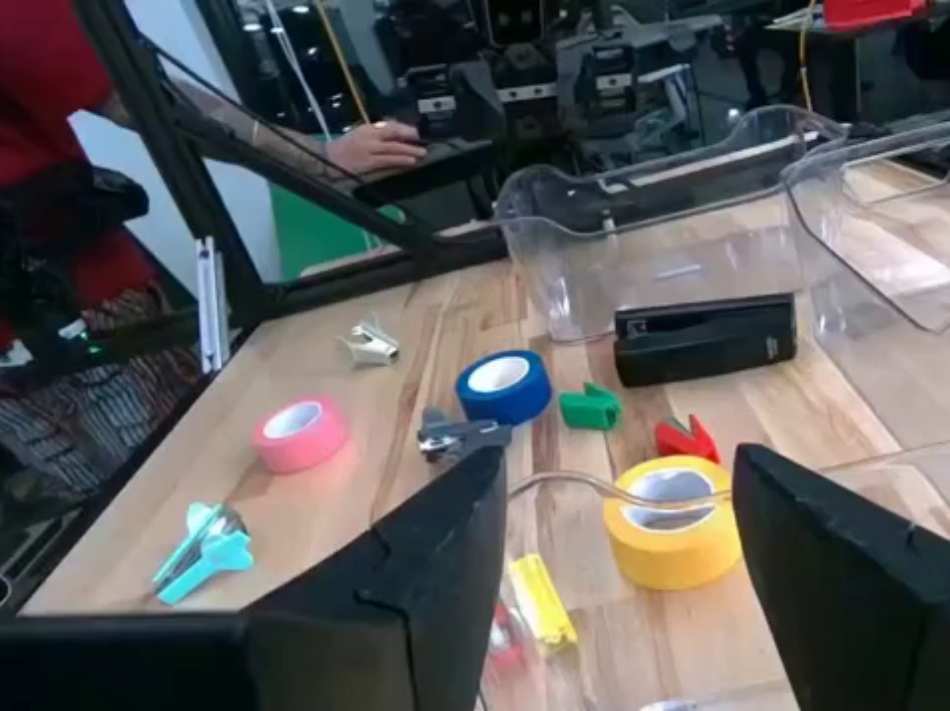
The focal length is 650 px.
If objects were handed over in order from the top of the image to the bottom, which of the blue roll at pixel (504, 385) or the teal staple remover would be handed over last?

The teal staple remover

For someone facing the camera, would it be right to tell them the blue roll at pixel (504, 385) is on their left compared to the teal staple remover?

Yes

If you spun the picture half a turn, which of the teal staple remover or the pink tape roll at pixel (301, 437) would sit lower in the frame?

The pink tape roll

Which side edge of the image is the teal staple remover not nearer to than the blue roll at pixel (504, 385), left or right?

Right

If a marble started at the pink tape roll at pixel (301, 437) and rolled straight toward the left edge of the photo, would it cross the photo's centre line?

No

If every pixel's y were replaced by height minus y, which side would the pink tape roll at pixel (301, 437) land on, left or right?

Left

